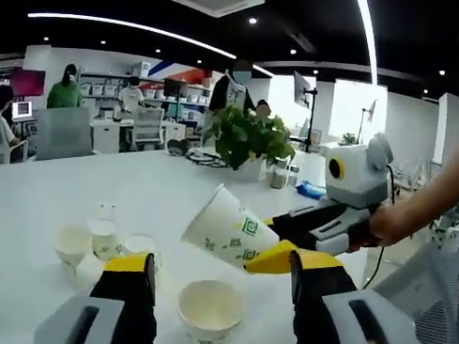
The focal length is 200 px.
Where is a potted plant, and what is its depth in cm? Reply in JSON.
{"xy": [249, 139], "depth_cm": 76.0}
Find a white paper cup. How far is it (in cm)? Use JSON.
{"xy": [211, 308], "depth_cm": 17.2}
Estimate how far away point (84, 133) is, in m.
1.216
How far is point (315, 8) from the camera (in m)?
2.247
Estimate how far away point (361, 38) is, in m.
2.624
